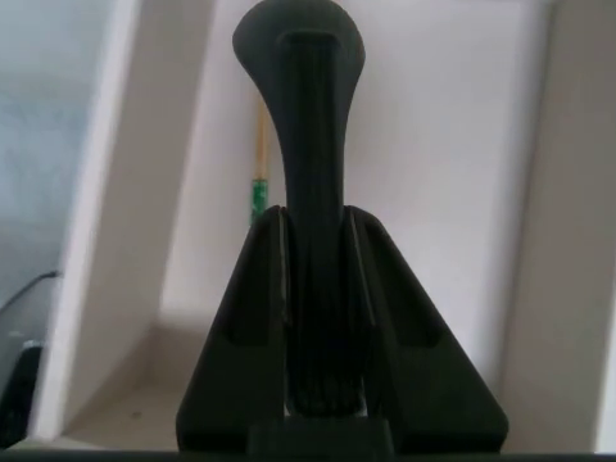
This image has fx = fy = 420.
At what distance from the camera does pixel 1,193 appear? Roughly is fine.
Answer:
82 cm
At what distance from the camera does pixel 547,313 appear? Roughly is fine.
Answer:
31 cm
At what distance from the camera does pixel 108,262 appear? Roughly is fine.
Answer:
31 cm
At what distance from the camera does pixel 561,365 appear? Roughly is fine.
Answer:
29 cm
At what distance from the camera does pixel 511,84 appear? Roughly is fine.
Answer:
39 cm
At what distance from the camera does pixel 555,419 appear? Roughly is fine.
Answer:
28 cm
